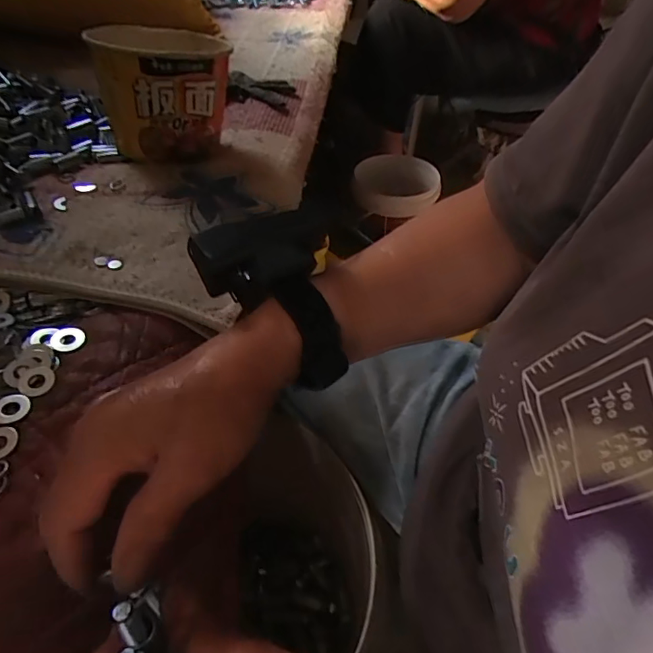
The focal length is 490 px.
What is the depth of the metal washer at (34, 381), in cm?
32.0
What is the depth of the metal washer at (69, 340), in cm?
34.5
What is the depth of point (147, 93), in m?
0.487
